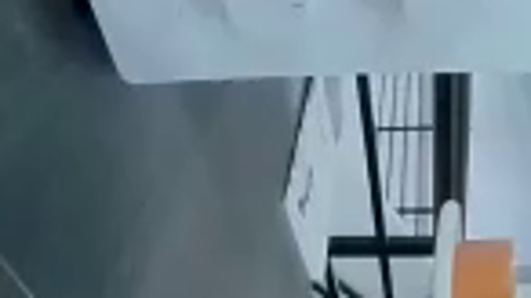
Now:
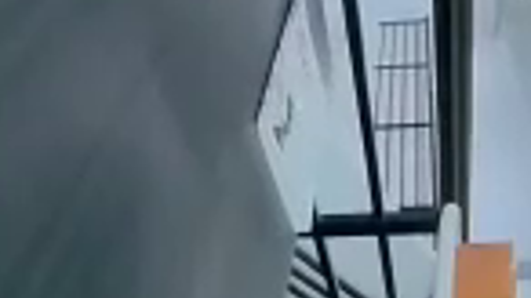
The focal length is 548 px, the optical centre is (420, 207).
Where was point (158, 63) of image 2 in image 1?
[215, 187]
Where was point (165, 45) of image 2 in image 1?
[220, 170]
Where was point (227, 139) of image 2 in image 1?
[260, 223]
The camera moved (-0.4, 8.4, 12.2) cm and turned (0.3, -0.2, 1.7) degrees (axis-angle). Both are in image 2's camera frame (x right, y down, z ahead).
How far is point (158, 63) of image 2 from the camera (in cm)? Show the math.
Same point in image 1: (215, 187)
Lens distortion: too large to triangulate
Depth ~ 32.9 cm
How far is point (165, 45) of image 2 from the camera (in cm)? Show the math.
Same point in image 1: (220, 170)
Lens distortion: too large to triangulate
Depth ~ 33.8 cm
